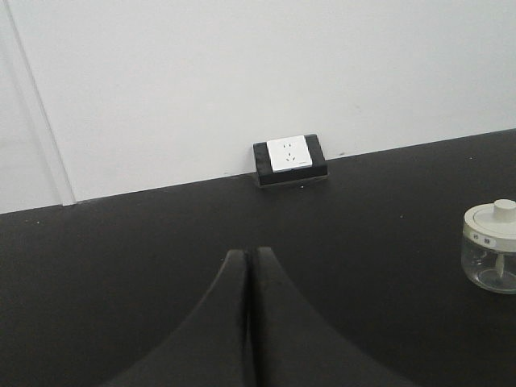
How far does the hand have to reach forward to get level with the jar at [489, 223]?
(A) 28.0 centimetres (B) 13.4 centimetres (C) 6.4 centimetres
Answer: (A)
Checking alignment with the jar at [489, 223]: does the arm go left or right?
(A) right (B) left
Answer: (A)
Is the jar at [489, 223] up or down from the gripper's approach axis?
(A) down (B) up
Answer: (A)
